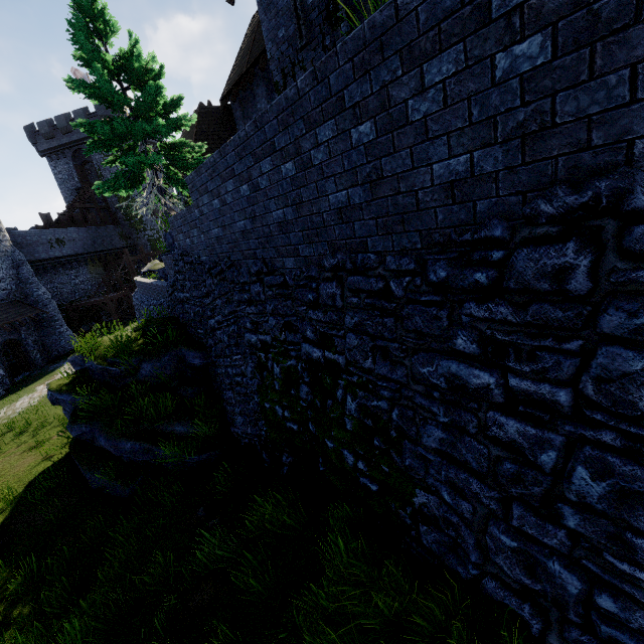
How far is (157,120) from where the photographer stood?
443 inches

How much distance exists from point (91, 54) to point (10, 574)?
611 inches

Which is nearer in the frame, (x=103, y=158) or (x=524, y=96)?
(x=524, y=96)

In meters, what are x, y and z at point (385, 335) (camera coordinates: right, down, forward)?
(0.75, 0.16, 3.79)

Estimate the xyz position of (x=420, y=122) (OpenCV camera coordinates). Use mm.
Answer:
(853, -1737, 2801)

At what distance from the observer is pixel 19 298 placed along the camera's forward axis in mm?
24422

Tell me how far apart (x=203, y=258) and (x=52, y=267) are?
1220 inches

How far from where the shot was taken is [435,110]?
2.67 meters

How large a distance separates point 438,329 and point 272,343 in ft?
12.8

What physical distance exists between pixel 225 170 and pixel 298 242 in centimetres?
240

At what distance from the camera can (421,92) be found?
8.87 ft

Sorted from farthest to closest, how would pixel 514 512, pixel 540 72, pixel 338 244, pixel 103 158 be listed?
pixel 103 158 → pixel 338 244 → pixel 514 512 → pixel 540 72

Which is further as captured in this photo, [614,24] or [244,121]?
[244,121]

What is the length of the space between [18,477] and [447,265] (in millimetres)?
15682

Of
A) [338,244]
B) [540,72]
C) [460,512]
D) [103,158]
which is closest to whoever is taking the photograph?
[540,72]

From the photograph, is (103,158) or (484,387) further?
(103,158)

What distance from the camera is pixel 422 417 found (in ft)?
11.7

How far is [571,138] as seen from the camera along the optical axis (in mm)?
2066

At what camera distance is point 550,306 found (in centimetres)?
234

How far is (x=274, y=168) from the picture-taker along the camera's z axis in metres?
4.75

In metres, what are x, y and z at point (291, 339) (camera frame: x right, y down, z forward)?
(-0.55, 0.31, 5.75)

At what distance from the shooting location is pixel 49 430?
47.0 ft

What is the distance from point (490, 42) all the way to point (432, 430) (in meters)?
3.32
